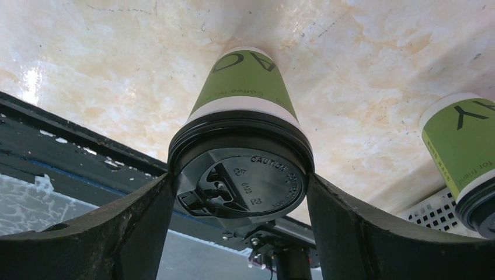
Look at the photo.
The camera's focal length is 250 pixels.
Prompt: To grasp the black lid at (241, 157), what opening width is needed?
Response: Probably around 7.4 cm.

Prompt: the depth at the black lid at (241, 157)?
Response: 12.6 cm, roughly.

